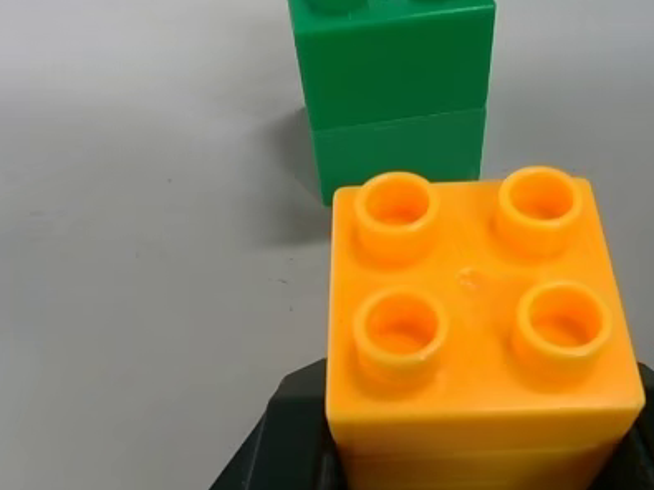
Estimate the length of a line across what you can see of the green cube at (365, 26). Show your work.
True size ≈ 3.0 cm
Opposite edges: (294, 36), (495, 9)
Size in the image = sqrt((495 - 294)^2 + (36 - 9)^2) = 203 px
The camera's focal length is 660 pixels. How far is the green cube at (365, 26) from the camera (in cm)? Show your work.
Distance = focal length * true size / size in the image = 660 * 3.0 / 203 = 9.8 cm
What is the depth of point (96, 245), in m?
0.117
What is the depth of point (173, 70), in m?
0.142
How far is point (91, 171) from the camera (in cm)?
12.7
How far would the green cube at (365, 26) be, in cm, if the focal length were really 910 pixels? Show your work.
Distance = focal length * true size / size in the image = 910 * 3.0 / 203 = 13.4 cm
